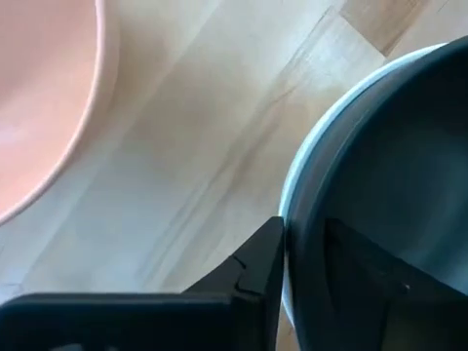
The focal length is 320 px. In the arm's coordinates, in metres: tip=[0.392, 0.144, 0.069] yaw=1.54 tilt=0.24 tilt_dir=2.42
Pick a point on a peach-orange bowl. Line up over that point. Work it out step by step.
Peach-orange bowl: pixel (42, 42)
Going straight down, the gripper lands at: (275, 188)
Error right in the picture ~ -0.117 m
Error up in the picture ~ 0.078 m
Picture right, in the arm's axes = (cos(yaw), sin(yaw)) = (cos(1.54), sin(1.54)) = (0.031, 1.000)
Picture up, in the arm's axes = (-sin(yaw), cos(yaw)) = (-1.000, 0.031)
Move = error right * picture right + error up * picture up = -0.117 * (0.031, 1.000) + 0.078 * (-1.000, 0.031) = (-0.082, -0.115) m
Goal = tip + move = (0.392, 0.144) + (-0.082, -0.115) = (0.310, 0.029) m
Distance to move = sqrt((-0.082)**2 + (-0.115)**2) = 0.141 m
Lined up before moving (within 0.02 m)? 0.141 >= 0.02, so no
